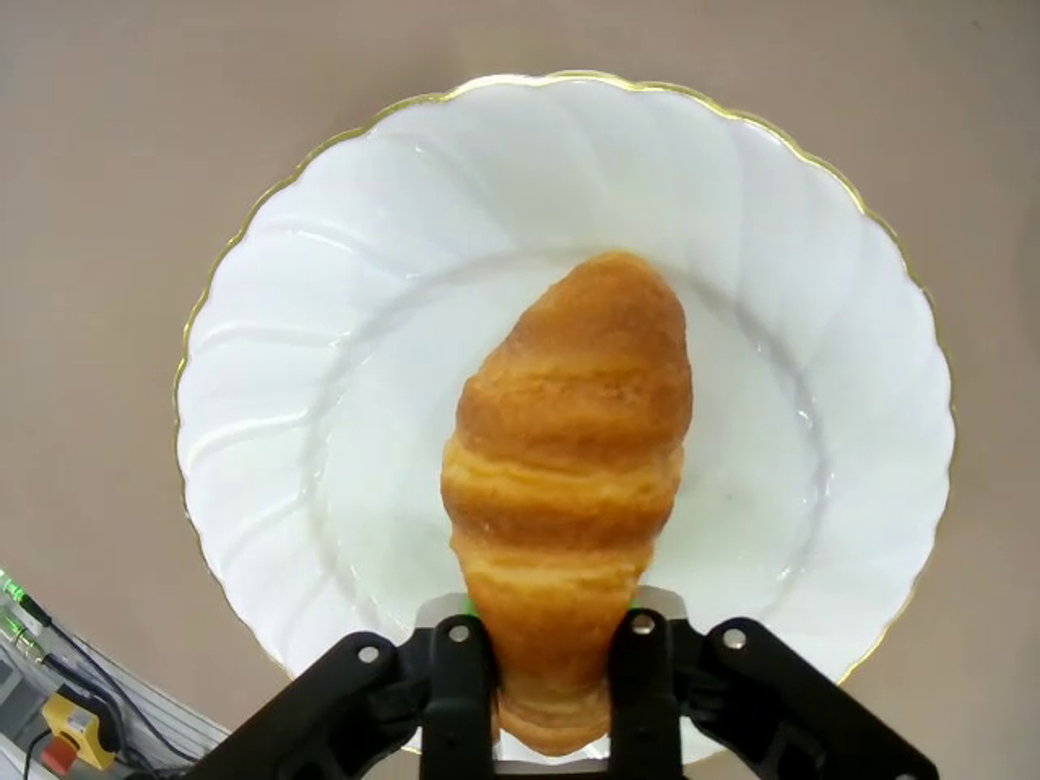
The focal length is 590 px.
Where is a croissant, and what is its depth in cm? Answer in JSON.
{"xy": [569, 455], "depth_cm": 10.5}
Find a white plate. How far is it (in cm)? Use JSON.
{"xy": [293, 374], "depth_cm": 14.1}
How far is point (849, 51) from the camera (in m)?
0.109
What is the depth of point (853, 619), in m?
0.152
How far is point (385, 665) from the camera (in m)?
0.096
